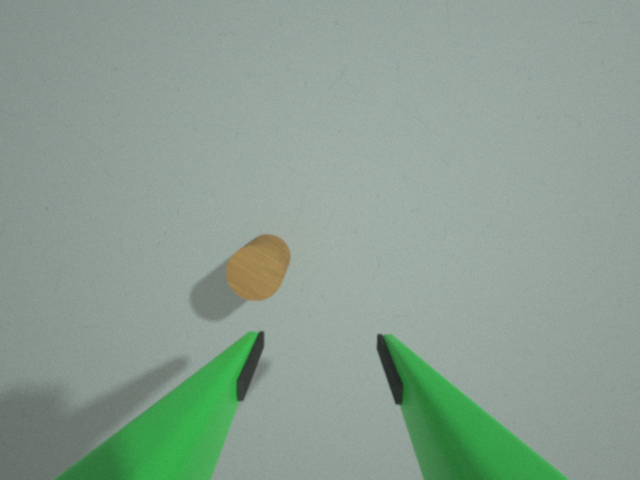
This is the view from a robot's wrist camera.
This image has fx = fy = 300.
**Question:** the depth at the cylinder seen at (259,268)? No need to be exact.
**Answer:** approx. 6 in

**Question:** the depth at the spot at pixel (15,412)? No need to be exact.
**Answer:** approx. 9 in

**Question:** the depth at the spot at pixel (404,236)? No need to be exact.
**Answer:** approx. 8 in

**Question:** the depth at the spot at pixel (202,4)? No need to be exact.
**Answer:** approx. 7 in

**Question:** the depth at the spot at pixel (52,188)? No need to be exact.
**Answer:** approx. 8 in

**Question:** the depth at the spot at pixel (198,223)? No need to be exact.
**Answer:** approx. 8 in

